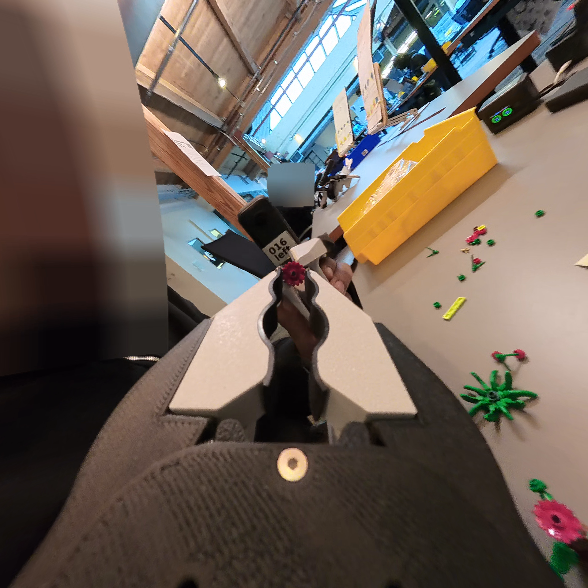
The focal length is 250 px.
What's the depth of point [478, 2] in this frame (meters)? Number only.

3.44

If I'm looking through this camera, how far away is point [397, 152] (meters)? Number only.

0.92

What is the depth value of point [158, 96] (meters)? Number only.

3.56

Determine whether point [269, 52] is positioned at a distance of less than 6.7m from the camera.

Yes

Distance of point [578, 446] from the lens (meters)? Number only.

0.14

